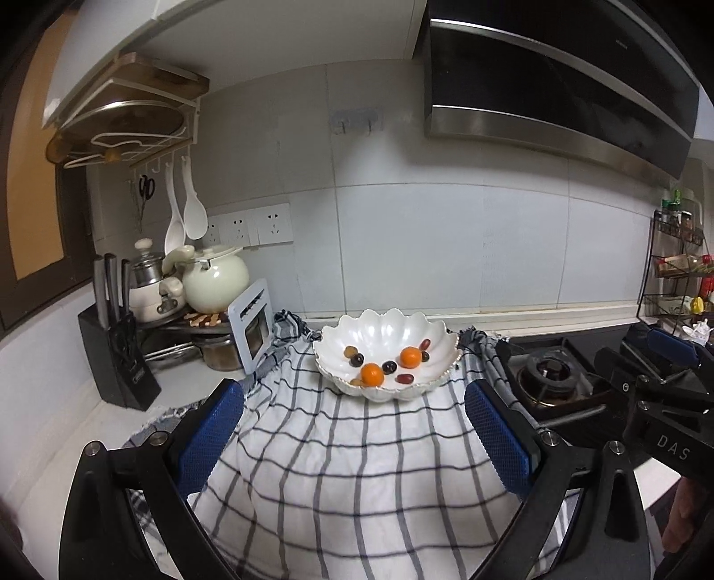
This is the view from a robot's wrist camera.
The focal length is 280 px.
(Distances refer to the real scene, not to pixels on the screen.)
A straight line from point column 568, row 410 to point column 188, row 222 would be 0.805 m long.
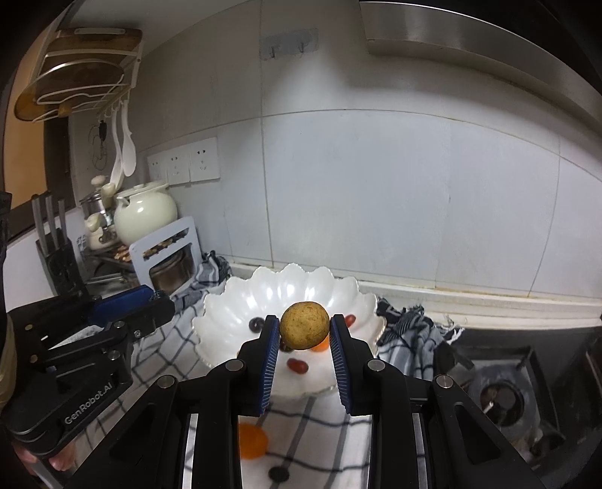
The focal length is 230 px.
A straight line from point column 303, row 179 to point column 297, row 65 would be 0.216 m long.
